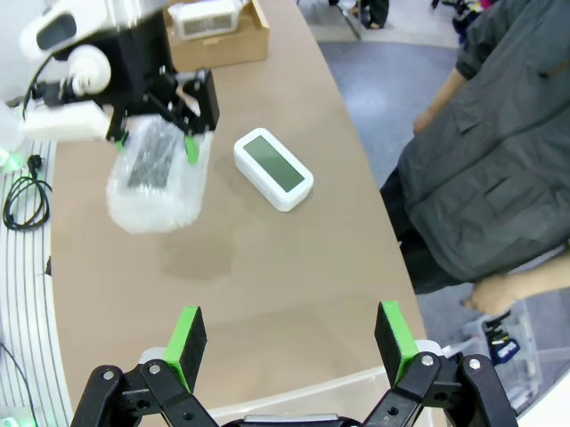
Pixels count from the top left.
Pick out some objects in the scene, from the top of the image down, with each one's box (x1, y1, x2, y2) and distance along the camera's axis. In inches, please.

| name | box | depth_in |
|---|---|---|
| brown cardboard box | [165, 0, 269, 72] | 23.1 |
| white digital clock | [234, 128, 314, 212] | 19.9 |
| clear plastic container | [456, 301, 542, 412] | 52.2 |
| white plastic bin | [209, 367, 433, 427] | 17.4 |

